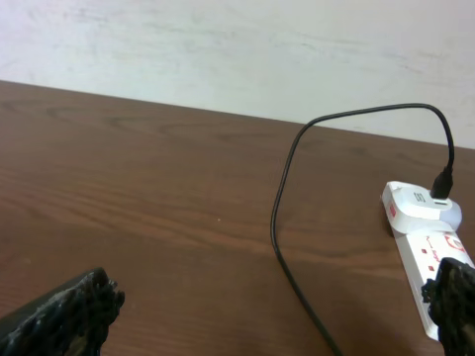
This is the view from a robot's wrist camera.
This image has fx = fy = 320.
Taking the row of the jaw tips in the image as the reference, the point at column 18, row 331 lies below it.
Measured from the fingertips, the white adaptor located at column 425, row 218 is 29.3 centimetres away.
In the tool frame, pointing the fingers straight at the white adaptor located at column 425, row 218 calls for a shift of 16.6 centimetres right and 10.8 centimetres down.
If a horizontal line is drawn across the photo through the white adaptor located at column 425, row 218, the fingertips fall below it.
